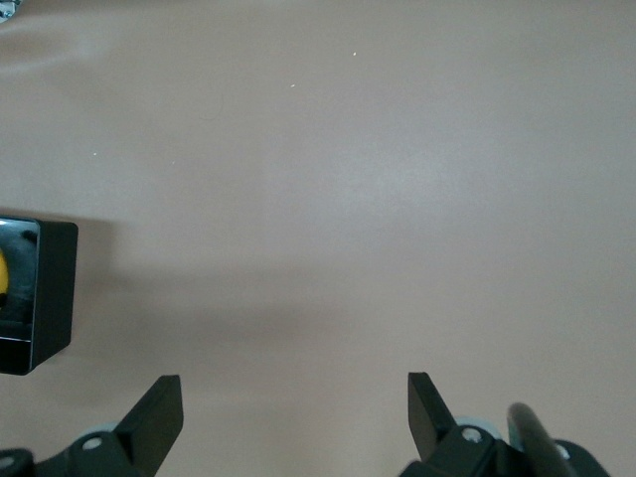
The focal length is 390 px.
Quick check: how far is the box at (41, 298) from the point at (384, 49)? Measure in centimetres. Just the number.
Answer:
67.7
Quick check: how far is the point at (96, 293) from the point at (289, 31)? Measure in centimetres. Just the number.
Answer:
57.0
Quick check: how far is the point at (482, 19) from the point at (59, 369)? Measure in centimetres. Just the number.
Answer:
96.1
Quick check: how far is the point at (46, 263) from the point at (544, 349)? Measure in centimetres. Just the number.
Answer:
82.8
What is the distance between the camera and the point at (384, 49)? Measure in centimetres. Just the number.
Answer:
63.6
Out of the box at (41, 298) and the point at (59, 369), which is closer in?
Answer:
box at (41, 298)
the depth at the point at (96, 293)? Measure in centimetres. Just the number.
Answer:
68.8
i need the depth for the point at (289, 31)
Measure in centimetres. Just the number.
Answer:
64.1
